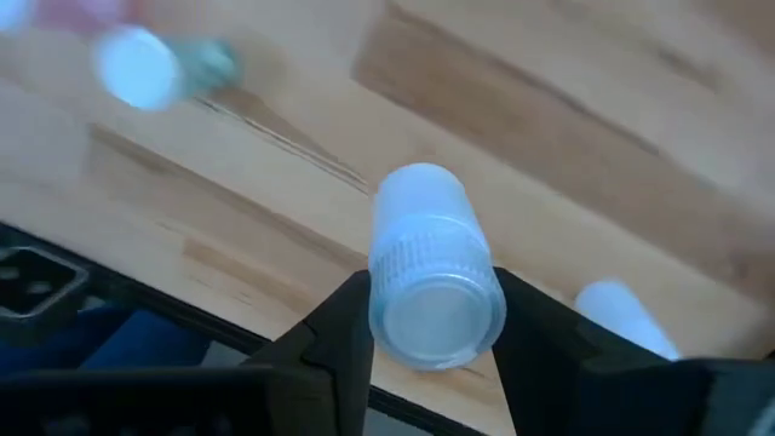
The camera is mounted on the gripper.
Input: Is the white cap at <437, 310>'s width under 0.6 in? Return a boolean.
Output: False
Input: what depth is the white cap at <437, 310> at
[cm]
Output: 8.5 cm
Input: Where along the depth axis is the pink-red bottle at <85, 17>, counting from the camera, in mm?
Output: 193 mm
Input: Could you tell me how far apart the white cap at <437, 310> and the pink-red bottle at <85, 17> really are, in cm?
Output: 22.9 cm
